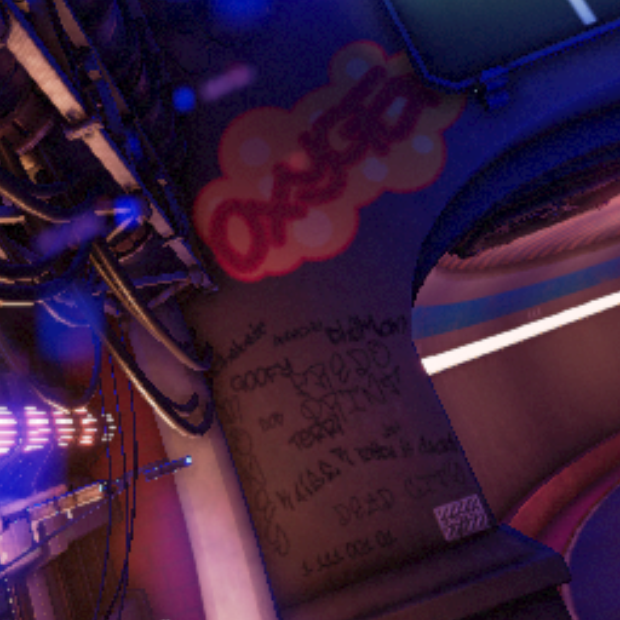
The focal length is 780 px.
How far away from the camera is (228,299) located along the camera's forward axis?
17776 mm

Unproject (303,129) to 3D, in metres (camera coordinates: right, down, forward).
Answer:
(-0.19, -4.34, 18.28)

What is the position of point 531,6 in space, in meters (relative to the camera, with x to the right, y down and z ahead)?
(5.00, -7.05, 18.00)

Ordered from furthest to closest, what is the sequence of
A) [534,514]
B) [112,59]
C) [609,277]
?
[609,277] → [534,514] → [112,59]

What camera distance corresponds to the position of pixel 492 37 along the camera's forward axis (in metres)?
17.9

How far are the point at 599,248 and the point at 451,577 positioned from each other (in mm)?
39048

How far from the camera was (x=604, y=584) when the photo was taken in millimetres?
29841

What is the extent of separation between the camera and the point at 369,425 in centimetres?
1749

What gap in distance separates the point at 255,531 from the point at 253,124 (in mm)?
8847

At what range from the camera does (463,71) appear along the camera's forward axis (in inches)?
701

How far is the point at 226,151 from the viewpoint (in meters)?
18.2

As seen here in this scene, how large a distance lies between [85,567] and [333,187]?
9.79 m

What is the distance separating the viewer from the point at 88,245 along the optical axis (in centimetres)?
776

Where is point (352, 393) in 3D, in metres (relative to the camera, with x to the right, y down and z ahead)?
(0.72, 1.59, 17.55)

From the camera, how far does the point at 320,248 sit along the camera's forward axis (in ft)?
58.9

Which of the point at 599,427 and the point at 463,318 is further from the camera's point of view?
the point at 599,427

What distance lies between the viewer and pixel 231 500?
15.4 m

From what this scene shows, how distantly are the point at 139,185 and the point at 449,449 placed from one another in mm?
10337

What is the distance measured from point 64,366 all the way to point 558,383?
3604 cm

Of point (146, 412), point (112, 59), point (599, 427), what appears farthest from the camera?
point (599, 427)

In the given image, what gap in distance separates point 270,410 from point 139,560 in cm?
503

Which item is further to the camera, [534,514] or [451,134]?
[534,514]

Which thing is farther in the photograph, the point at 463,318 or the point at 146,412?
the point at 463,318
